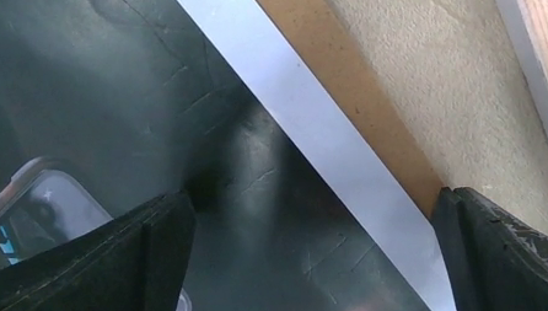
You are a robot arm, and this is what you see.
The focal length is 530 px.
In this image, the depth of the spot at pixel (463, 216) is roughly 130 mm.
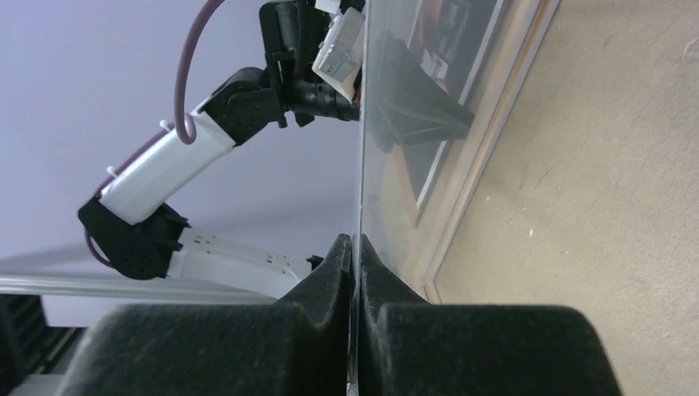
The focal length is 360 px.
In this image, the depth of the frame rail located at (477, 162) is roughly 355 mm.
